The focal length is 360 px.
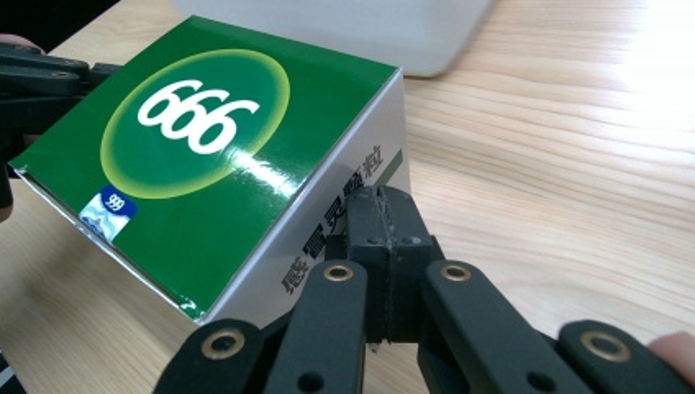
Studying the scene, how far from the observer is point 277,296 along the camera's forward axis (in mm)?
78

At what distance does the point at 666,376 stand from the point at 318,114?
0.267 feet

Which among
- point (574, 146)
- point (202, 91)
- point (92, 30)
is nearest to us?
point (202, 91)

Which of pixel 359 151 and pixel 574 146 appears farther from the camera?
pixel 574 146

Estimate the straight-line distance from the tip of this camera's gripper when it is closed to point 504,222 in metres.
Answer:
0.059

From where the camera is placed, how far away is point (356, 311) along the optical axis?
2.35 inches

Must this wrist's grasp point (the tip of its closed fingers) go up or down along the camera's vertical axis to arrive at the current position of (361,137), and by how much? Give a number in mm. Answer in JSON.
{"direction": "up", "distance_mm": 20}

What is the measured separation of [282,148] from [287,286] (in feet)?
0.114

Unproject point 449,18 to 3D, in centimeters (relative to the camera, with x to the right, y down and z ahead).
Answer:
(4.9, -8.4, 16.7)

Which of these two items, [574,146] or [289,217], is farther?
[574,146]

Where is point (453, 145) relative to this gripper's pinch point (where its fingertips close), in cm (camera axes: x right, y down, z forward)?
(4.1, -3.1, 5.5)

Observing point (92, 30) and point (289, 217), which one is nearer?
point (289, 217)

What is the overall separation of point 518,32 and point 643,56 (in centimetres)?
6.1

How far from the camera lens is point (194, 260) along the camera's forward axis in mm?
71

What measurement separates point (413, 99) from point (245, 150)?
124 mm

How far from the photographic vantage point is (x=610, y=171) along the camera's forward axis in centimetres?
13.8

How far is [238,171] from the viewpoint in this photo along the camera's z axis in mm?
91

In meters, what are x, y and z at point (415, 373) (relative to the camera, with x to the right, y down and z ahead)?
(0.023, 0.058, 0.117)

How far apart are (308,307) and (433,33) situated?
0.154 meters

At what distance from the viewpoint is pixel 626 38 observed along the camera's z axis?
175 millimetres

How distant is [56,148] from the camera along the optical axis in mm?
88

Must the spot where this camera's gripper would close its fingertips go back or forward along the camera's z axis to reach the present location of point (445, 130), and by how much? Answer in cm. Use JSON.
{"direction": "forward", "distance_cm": 6.2}

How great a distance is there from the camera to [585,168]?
14.2 centimetres

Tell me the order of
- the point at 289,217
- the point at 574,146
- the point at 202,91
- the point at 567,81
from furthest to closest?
the point at 567,81
the point at 574,146
the point at 202,91
the point at 289,217

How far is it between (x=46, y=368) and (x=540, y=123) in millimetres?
248

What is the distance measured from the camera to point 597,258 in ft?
0.398

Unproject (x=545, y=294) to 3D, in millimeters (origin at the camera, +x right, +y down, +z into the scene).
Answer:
(67, 33, 120)
